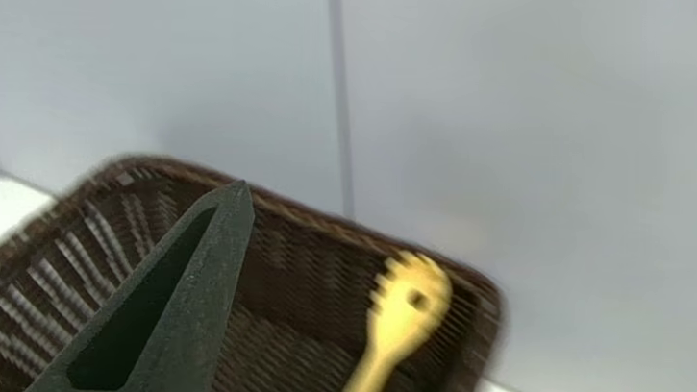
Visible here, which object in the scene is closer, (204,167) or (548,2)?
(548,2)

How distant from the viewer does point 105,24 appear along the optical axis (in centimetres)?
41.6

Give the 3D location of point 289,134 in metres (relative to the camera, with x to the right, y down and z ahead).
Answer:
(-0.034, -0.036, 0.385)

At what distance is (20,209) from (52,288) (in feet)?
0.65

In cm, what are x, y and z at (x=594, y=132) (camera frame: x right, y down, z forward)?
(11.1, -2.9, 27.2)

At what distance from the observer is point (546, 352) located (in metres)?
0.38

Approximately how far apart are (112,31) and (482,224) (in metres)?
0.26

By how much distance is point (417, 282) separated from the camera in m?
0.36

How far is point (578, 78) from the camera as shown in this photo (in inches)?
10.30

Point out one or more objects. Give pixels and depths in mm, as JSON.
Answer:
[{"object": "dark brown basket", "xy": [283, 377], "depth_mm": 429}, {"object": "white wall panels", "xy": [590, 70], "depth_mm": 256}]

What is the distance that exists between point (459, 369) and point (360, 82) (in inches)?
6.25

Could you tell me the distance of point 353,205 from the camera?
0.39 meters

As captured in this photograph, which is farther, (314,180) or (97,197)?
(97,197)

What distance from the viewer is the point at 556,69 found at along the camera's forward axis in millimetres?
265

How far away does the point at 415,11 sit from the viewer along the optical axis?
0.29m

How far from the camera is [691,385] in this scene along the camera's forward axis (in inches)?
12.93

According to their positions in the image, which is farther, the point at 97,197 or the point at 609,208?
the point at 97,197

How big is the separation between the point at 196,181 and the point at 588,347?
10.93 inches
